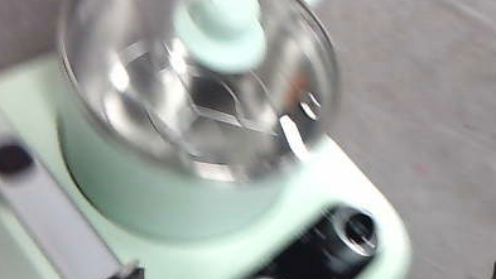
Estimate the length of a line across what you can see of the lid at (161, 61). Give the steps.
True size ~ 15.5 cm
Endpoints: (63, 61), (335, 61)
Size in pixels = 335 - 63 = 272 px
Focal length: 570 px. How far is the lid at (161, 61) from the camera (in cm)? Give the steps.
Distance = focal length * true size / size in pixels = 570 * 15.5 / 272 = 32.5 cm
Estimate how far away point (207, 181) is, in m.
0.280
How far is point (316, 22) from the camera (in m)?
0.368
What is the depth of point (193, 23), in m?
0.299
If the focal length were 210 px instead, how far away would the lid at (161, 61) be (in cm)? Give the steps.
Distance = focal length * true size / size in pixels = 210 * 15.5 / 272 = 12.0 cm
